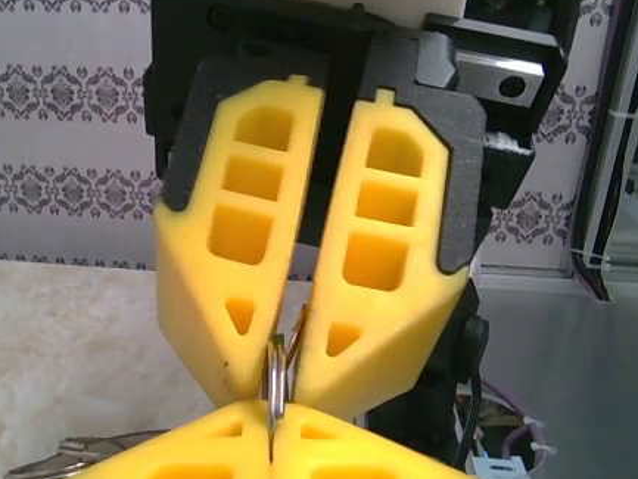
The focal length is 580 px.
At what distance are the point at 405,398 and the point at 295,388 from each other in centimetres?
36.6

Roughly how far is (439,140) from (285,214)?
3.6 centimetres

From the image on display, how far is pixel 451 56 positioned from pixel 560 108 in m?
0.62

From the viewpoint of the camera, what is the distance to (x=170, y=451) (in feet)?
0.24

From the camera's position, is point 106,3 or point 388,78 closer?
point 388,78

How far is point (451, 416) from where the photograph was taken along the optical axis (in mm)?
462

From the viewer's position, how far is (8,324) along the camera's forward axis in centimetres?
58.4

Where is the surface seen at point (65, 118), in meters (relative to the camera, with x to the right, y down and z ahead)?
(-0.325, -0.155, 0.712)

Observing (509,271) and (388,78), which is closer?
(388,78)

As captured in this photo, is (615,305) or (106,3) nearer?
(106,3)

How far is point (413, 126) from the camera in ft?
0.38

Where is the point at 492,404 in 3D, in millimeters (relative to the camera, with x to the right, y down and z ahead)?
(149, 142, 519)

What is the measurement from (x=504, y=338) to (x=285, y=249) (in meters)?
0.57

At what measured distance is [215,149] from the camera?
0.11 m

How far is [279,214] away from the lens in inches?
4.08

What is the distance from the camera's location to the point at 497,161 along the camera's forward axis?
150mm

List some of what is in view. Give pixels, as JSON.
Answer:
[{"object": "keyring", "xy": [277, 378]}]

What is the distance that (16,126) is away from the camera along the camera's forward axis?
0.72 m
